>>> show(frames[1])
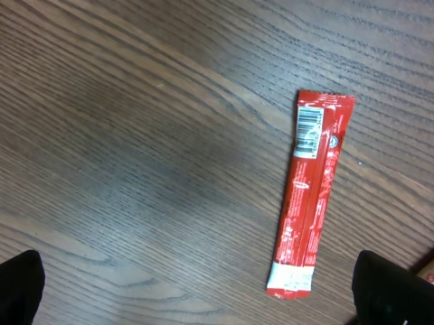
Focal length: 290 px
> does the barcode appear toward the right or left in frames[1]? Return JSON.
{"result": "right"}
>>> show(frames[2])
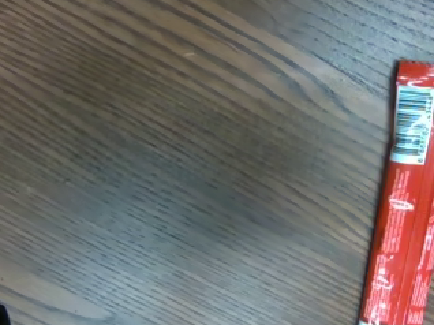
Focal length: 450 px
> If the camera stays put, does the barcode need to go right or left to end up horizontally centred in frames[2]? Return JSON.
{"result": "left"}
